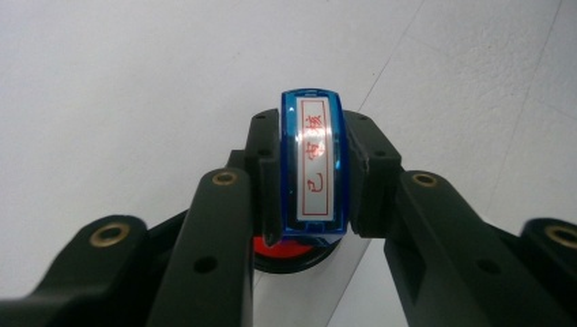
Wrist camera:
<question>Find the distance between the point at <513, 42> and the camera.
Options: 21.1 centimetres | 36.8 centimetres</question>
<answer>21.1 centimetres</answer>
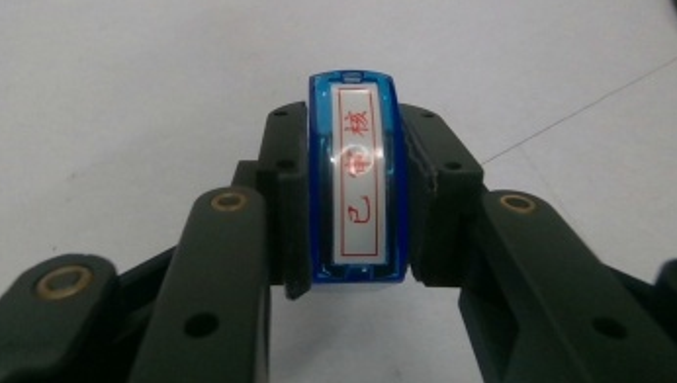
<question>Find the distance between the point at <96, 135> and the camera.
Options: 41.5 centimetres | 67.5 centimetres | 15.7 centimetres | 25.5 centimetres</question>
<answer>15.7 centimetres</answer>
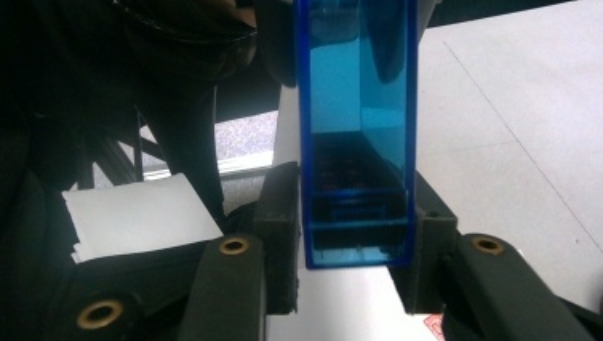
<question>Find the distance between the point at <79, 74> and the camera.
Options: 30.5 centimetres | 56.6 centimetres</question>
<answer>30.5 centimetres</answer>
